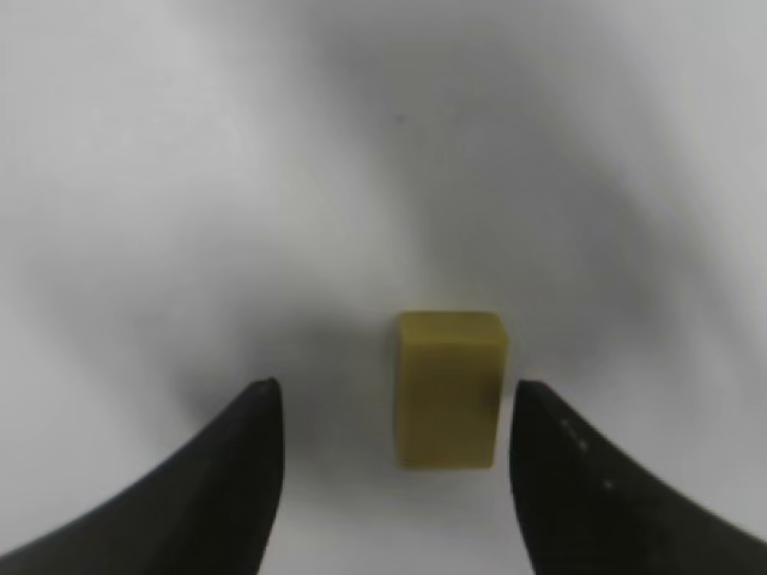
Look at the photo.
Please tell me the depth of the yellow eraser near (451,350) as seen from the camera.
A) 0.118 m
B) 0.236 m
A) 0.118 m
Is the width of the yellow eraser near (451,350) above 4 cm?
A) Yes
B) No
B) No
